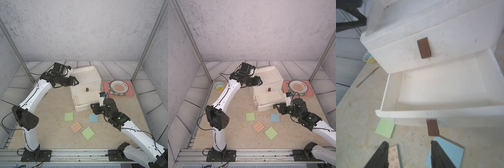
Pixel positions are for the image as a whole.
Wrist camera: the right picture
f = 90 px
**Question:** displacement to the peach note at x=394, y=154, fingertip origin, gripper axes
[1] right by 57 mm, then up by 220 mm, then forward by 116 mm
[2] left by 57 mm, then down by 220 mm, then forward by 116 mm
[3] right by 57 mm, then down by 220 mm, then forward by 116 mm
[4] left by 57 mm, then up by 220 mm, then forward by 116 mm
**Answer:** [2] left by 57 mm, then down by 220 mm, then forward by 116 mm

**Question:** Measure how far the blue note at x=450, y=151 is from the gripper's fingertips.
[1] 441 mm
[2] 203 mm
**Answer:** [2] 203 mm

